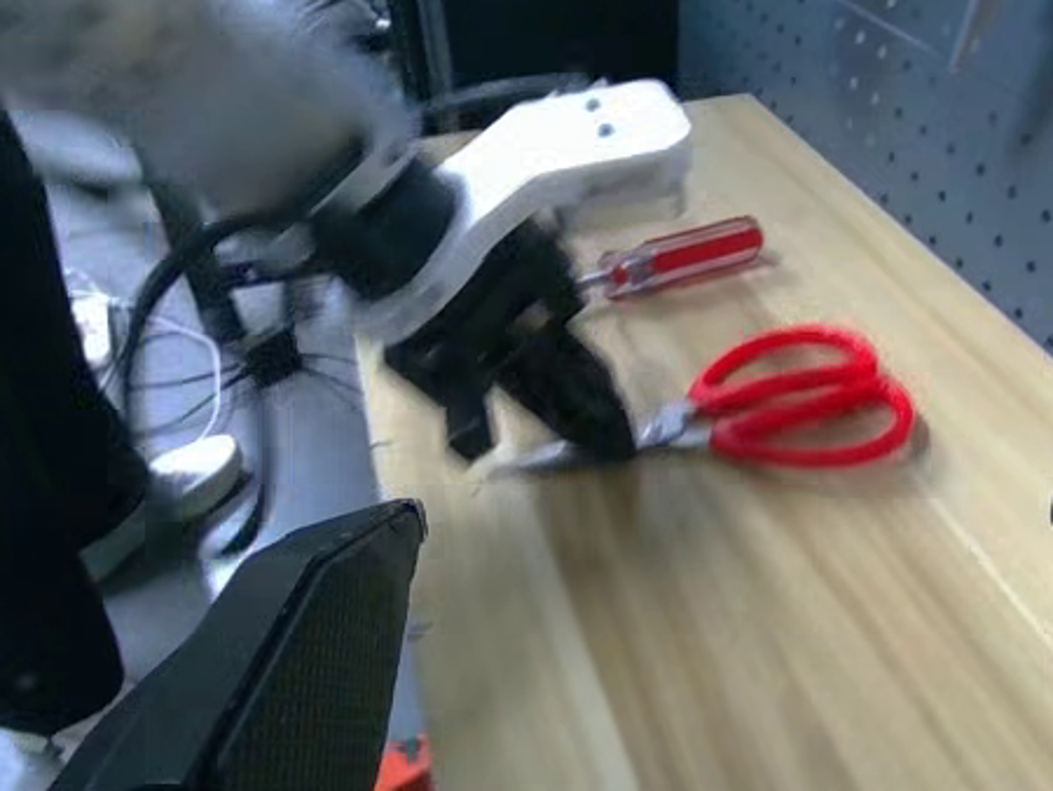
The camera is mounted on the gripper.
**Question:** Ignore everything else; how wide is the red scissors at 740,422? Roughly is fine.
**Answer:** 0.09 m

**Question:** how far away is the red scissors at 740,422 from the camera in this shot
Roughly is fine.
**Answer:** 0.36 m

